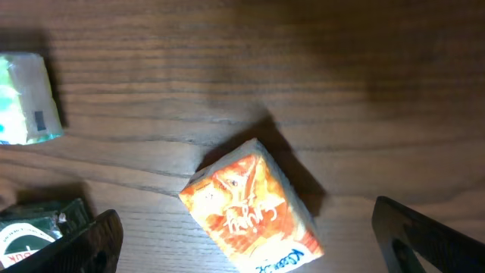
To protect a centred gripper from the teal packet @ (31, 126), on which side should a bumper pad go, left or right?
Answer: left
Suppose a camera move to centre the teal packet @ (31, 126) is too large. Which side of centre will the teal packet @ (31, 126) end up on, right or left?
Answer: right
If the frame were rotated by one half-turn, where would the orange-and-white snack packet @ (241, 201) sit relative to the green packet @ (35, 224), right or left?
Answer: left
